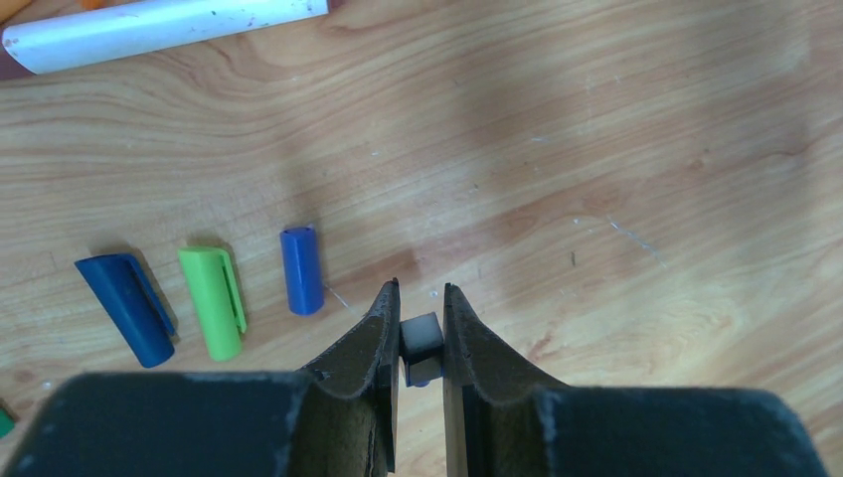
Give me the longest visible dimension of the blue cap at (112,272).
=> ~1.6 inches
